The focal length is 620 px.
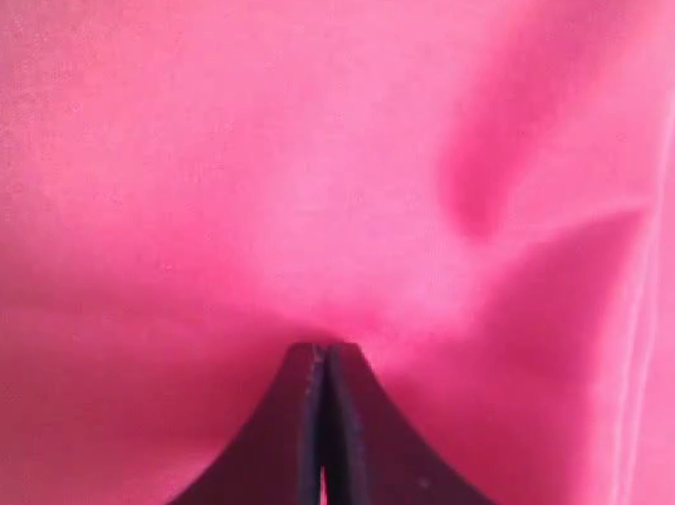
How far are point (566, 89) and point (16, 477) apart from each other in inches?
4.75

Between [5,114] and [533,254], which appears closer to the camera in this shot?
[5,114]

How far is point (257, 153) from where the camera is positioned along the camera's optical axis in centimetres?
10.8

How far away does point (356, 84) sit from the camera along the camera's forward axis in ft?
0.355

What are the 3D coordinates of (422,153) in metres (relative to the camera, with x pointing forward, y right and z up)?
(0.114, 0.016, 0.018)

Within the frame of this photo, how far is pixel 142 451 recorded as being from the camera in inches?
4.52

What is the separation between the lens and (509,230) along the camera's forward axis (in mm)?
120

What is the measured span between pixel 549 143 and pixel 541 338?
0.125 ft

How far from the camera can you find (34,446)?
4.39 inches

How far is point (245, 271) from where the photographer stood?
0.112 metres

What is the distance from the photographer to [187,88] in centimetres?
10.2

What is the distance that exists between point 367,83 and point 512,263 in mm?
45

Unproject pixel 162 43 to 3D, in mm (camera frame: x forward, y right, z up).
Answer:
(99, -29, 34)

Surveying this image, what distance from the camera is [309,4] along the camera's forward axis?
0.102 meters

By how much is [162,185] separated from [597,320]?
0.282 ft

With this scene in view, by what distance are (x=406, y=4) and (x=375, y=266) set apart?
47 mm

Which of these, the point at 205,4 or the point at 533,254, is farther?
the point at 533,254

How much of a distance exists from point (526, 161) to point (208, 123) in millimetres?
58

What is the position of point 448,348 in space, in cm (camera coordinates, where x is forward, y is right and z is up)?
(12.3, 2.2, -1.9)

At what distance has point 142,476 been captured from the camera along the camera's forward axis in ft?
0.379
